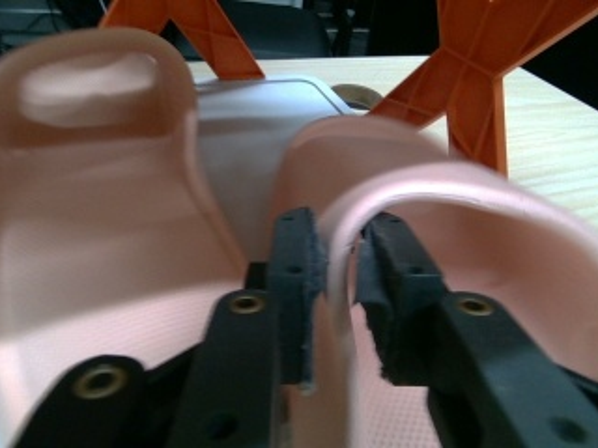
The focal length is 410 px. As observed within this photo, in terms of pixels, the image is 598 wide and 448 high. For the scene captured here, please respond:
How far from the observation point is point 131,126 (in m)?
0.22

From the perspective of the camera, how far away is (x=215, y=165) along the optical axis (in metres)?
0.24

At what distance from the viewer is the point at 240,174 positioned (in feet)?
0.76

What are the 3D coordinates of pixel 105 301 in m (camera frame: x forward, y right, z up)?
(0.124, -0.059, -0.024)

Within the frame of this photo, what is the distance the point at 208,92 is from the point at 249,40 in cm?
76.8

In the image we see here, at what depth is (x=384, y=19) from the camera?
4.452 ft

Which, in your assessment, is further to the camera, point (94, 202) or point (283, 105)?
point (283, 105)

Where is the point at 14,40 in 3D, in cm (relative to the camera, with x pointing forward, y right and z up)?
(181.1, -127.2, 82.3)

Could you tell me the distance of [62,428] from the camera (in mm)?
50

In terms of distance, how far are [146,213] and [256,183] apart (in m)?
0.08

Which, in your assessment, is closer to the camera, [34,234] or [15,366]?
[15,366]

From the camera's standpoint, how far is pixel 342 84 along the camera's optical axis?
36.9 cm

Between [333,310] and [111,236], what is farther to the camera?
[111,236]

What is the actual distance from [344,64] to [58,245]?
0.34m

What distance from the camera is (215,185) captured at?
223 mm

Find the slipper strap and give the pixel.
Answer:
[428, 200]

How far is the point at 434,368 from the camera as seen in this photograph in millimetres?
74
